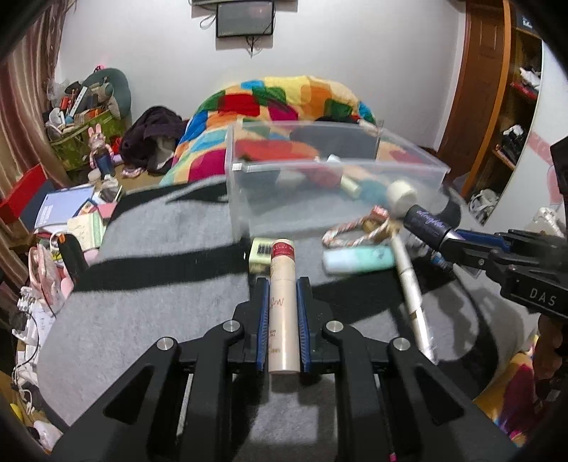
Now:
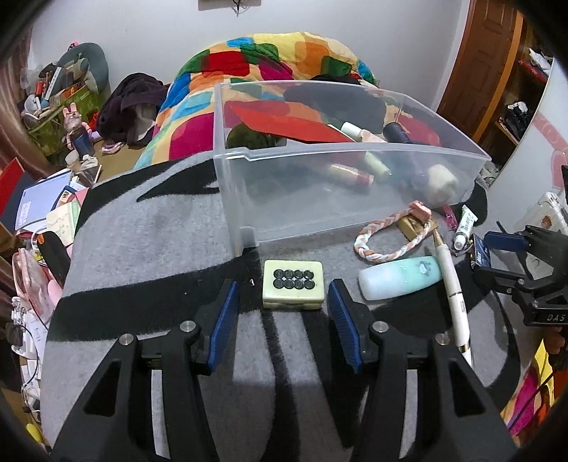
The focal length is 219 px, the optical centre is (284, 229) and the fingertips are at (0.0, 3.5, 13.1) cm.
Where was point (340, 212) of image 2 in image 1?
[318, 216]
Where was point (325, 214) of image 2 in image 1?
[305, 218]
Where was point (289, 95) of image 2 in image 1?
[293, 135]
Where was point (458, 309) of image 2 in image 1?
[408, 283]
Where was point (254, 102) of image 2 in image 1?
[263, 141]
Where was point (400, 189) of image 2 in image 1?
[369, 201]
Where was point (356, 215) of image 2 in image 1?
[331, 220]
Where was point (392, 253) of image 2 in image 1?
[351, 241]
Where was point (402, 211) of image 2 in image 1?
[365, 216]
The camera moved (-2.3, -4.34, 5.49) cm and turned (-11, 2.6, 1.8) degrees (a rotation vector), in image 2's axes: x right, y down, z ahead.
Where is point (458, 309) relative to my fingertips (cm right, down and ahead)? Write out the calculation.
Same point in image 1: (408, 283)
Lens distortion: too large to triangulate
Depth ≈ 10.3 cm
Right of the camera ≈ 11.5 cm
Down from the camera ≈ 5.3 cm
From the fingertips = (right, down, depth) - fingertips = (11.5, 5.3, 10.3) - (0.0, 3.5, 13.1) = (11.5, 1.8, -2.8) cm
If I closed now, would that point be between the fingertips? no
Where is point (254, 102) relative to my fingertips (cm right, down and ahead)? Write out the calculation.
Same point in image 1: (263, 141)
Lens distortion: too large to triangulate
Depth ≈ 20.5 cm
Right of the camera ≈ -3.2 cm
Down from the camera ≈ -13.7 cm
From the fingertips = (right, down, depth) - fingertips = (-3.2, -13.7, 20.5) - (0.0, 3.5, 13.1) = (-3.2, -17.2, 7.4) cm
If I closed now, would that point be between the fingertips? no
